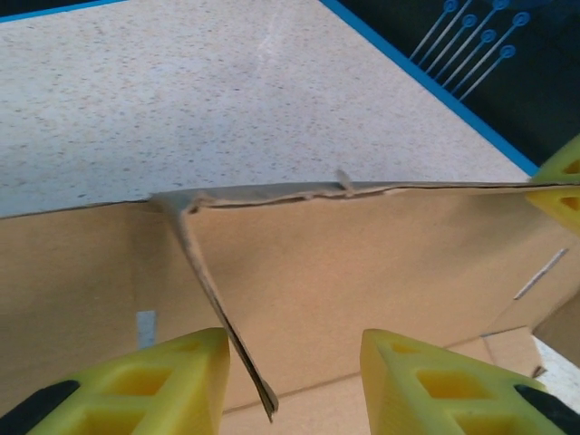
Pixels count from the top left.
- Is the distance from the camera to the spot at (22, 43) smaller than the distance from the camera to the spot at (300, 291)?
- nope
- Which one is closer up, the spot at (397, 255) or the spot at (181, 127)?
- the spot at (397, 255)
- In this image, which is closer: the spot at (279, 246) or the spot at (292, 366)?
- the spot at (279, 246)
